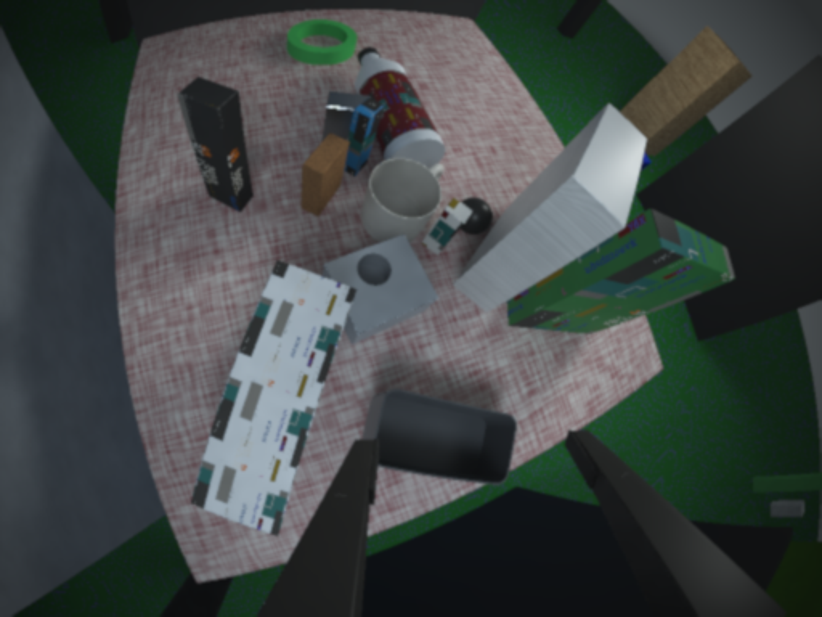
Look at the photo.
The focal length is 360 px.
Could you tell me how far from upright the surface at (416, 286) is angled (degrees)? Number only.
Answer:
90
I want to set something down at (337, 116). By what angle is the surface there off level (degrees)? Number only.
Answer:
89
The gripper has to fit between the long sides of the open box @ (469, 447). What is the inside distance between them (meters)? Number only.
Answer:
0.060
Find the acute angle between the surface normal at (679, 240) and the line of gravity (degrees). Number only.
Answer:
0
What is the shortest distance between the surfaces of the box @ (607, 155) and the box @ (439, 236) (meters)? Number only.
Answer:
0.031
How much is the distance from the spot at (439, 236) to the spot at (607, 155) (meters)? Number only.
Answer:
0.185
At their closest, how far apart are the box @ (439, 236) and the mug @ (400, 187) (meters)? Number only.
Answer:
0.006
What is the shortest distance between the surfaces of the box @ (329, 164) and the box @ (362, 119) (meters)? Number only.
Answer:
0.020
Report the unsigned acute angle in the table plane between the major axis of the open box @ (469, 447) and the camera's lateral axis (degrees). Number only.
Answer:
12
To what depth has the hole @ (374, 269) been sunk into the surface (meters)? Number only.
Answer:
0.027
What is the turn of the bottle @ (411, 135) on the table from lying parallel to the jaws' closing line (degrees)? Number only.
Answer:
70
